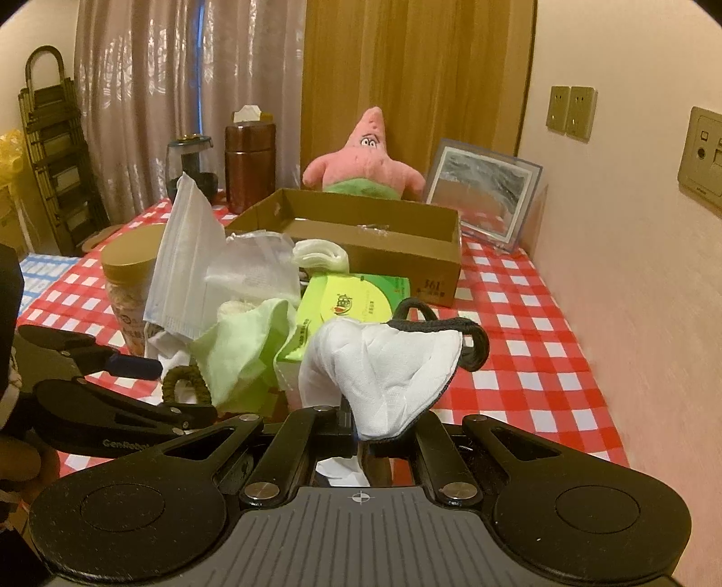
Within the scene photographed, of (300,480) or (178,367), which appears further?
(178,367)

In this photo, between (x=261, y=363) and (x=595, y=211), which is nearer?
(x=261, y=363)

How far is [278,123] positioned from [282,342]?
1.524 m

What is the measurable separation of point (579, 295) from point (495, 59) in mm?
533

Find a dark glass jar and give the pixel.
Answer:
(190,167)

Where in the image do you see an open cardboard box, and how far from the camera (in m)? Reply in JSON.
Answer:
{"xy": [370, 235], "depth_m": 0.594}

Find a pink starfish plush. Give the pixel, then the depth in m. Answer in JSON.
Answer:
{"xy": [366, 158], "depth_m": 0.599}

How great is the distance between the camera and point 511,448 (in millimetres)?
74

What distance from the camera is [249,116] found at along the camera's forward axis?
44.38 inches

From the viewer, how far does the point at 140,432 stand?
122 mm

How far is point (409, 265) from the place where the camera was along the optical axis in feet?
1.358

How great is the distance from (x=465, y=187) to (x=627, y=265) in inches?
14.71

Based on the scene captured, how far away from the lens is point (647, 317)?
0.856 feet

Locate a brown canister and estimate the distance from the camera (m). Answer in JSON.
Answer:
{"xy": [251, 162], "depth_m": 0.614}

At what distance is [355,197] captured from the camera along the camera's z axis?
596 millimetres

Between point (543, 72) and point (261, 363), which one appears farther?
point (543, 72)

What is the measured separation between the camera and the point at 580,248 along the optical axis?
41.0 centimetres

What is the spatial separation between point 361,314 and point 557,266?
15.42 inches

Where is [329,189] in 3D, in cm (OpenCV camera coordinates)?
(-6.0, -24.1, 62.9)

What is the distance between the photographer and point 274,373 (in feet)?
0.798

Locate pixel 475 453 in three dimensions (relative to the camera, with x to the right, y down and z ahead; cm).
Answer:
(2.8, 3.4, 7.3)
